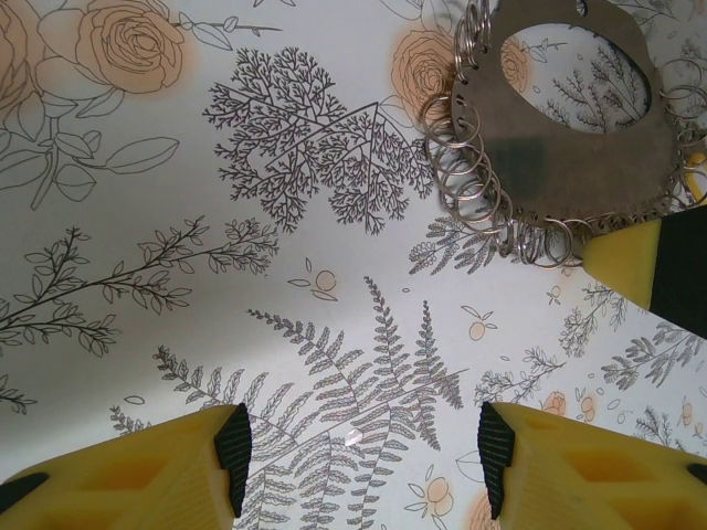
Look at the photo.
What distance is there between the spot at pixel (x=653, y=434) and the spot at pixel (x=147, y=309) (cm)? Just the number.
27.8
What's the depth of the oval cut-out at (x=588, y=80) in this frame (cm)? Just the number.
21.4
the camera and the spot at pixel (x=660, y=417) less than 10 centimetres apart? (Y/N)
N
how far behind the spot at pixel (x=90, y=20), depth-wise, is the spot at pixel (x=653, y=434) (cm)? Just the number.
13.2
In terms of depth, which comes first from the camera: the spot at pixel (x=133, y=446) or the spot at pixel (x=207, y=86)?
spot at pixel (x=133, y=446)
